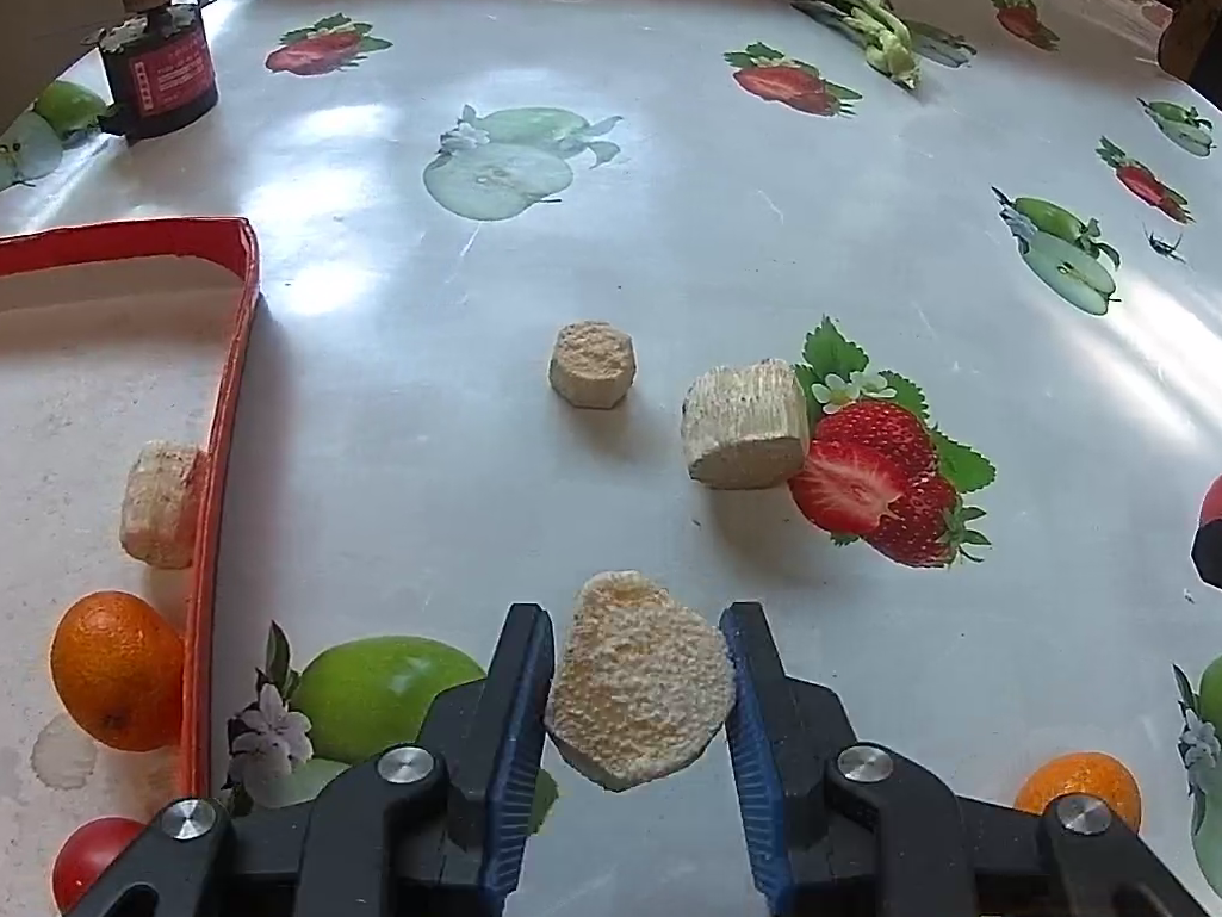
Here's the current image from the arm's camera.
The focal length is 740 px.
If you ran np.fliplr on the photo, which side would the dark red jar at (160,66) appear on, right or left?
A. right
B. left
A
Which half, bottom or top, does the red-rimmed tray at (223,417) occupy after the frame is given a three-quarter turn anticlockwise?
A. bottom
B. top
B
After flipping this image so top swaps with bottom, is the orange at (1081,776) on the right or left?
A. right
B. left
A
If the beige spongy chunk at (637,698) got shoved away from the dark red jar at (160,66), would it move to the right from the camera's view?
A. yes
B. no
A
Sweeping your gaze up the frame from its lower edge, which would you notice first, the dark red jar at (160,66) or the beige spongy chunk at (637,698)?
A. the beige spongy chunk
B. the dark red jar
A
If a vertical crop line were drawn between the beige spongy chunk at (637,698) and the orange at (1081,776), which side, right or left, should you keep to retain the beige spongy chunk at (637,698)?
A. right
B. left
B
